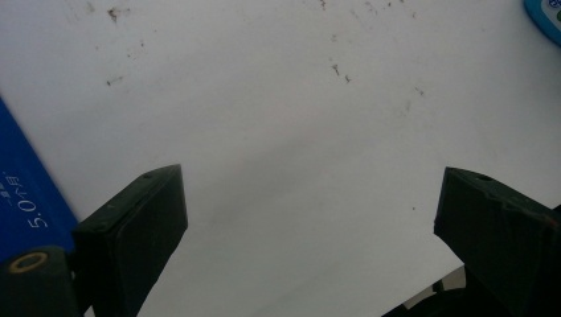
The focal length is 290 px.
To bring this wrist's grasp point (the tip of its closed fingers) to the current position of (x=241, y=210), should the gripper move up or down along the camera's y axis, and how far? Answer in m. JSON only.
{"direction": "down", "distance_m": 0.026}

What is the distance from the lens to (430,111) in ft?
0.646

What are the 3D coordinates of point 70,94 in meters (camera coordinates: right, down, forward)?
(-0.129, -0.040, 0.175)

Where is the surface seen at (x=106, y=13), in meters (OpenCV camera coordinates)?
(-0.108, -0.090, 0.176)

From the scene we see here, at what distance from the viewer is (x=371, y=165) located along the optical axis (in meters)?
0.194

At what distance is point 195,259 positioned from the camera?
0.605 ft

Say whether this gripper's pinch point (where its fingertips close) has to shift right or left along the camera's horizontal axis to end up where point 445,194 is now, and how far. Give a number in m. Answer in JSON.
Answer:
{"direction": "right", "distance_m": 0.042}

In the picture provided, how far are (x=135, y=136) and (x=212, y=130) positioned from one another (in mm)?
48

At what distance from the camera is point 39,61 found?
0.173 metres

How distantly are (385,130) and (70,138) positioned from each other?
0.202 metres

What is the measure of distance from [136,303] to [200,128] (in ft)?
0.418

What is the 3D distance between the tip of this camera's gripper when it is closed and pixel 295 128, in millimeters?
80

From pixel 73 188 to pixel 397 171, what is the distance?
0.209 metres

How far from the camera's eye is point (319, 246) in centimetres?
19.2

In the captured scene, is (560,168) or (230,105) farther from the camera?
(560,168)

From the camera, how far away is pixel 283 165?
18.8cm

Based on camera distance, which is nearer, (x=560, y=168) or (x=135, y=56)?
(x=135, y=56)

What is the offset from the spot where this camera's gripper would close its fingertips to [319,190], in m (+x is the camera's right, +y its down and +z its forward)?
(0.016, 0.014, 0.077)

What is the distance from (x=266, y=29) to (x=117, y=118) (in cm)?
11.0

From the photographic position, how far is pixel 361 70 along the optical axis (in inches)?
7.55

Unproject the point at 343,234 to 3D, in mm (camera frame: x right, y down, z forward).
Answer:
(42, 51, 193)

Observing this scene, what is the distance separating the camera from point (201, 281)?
0.185m

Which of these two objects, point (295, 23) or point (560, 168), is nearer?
point (295, 23)

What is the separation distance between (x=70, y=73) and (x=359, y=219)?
0.206 m

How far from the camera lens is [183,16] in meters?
0.180
